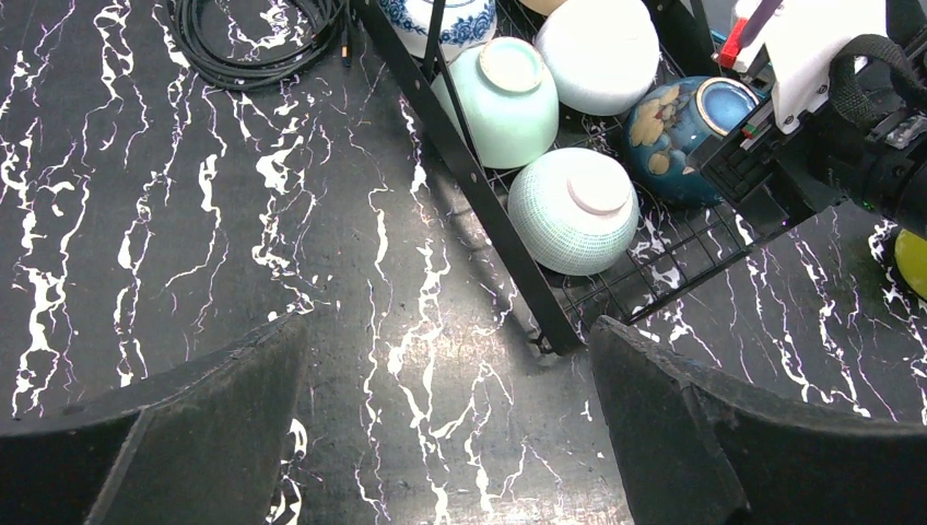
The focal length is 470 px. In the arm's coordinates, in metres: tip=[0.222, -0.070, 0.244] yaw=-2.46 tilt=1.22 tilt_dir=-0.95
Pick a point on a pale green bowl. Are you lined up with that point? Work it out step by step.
Pale green bowl: pixel (503, 81)
Where the gripper would land if lowered vertically: (400, 389)
Gap right in the image: about 0.066 m
Gap up in the image: about 0.231 m
Image right, in the arm's axes = (cos(yaw), sin(yaw)) = (cos(-2.46), sin(-2.46)) = (-0.777, -0.630)
Image up, in the arm's axes = (-sin(yaw), cos(yaw)) = (0.630, -0.777)
Move = gap right * image right + gap up * image up = 0.066 * (-0.777, -0.630) + 0.231 * (0.630, -0.777) = (0.094, -0.221) m
New position = tip + move = (0.222, -0.070) + (0.094, -0.221) = (0.316, -0.291) m
Distance to move = sqrt(0.094^2 + (-0.221)^2) = 0.240 m
Lined up (within 0.02 m)? 0.240 >= 0.02, so no
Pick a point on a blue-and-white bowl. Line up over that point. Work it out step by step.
Blue-and-white bowl: pixel (468, 22)
Where the gripper would land if lowered vertically: (400, 389)
Gap right in the image: about 0.043 m
Gap up in the image: about 0.310 m
Image right, in the arm's axes = (cos(yaw), sin(yaw)) = (cos(-2.46), sin(-2.46)) = (-0.777, -0.630)
Image up, in the arm's axes = (-sin(yaw), cos(yaw)) = (0.630, -0.777)
Move = gap right * image right + gap up * image up = 0.043 * (-0.777, -0.630) + 0.310 * (0.630, -0.777) = (0.162, -0.268) m
New position = tip + move = (0.222, -0.070) + (0.162, -0.268) = (0.384, -0.338) m
Distance to move = sqrt(0.162^2 + (-0.268)^2) = 0.313 m
Lined up to begin with (within 0.02 m)? 0.313 >= 0.02, so no
